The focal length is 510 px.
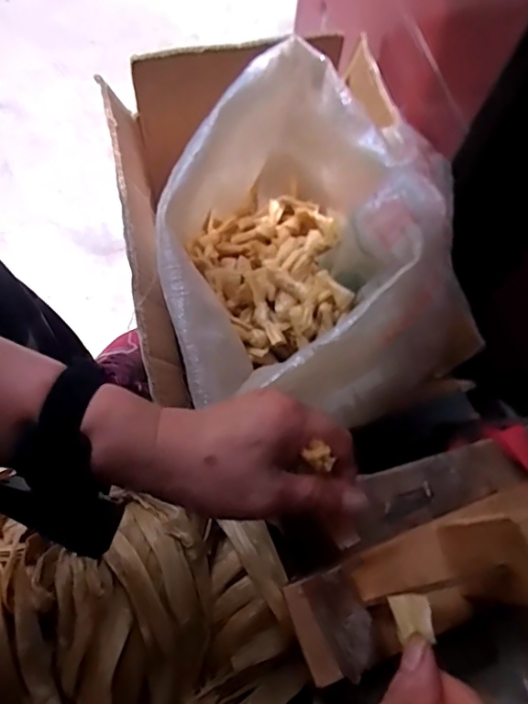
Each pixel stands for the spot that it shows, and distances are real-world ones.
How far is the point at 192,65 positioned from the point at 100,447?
48.2 cm

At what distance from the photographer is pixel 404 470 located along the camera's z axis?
1.221 feet

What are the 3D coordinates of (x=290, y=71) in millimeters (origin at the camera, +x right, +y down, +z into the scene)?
(25, -274, 501)

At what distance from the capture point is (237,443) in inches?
10.33

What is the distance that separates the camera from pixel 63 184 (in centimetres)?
83.0

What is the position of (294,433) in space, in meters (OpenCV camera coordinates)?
(0.016, 0.043, 0.271)

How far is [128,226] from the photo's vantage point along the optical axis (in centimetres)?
50.7

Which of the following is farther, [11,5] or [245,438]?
[11,5]

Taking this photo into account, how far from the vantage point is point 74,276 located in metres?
0.791

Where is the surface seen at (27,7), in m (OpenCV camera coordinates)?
(-0.485, -0.704, 1.050)

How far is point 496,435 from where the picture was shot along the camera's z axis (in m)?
0.385

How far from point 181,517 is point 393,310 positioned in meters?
0.329

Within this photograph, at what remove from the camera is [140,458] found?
0.848 feet

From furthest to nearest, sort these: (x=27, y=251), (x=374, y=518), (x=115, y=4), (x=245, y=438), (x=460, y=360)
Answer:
(x=115, y=4) → (x=27, y=251) → (x=460, y=360) → (x=374, y=518) → (x=245, y=438)

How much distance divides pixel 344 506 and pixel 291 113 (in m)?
0.437

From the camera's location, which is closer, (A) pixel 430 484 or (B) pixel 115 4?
(A) pixel 430 484

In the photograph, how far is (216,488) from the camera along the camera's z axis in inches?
10.31

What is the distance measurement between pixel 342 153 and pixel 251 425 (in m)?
0.394

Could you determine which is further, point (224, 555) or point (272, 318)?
point (224, 555)

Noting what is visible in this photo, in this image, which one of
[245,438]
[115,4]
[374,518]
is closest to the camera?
[245,438]

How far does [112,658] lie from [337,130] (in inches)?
23.08

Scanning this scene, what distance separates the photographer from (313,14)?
74.9 cm

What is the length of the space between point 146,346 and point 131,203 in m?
0.160
